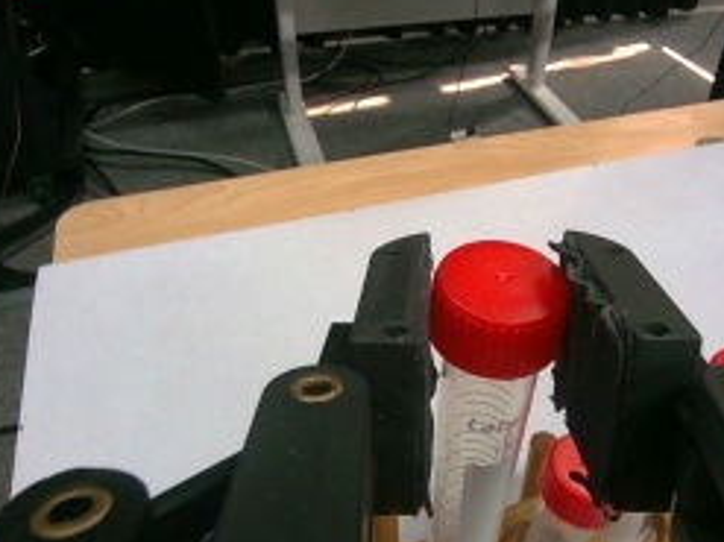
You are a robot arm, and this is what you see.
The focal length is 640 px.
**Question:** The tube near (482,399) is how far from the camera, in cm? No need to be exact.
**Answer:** It's about 9 cm away.

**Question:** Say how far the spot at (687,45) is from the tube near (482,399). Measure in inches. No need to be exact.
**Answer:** It's about 101 in.

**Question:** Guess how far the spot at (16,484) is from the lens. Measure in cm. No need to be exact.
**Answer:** 30 cm from the camera.

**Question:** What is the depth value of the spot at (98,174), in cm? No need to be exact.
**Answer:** It's roughly 168 cm from the lens.

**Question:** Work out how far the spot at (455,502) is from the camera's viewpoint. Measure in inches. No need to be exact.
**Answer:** About 4 in.

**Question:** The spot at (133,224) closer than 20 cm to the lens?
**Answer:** nope

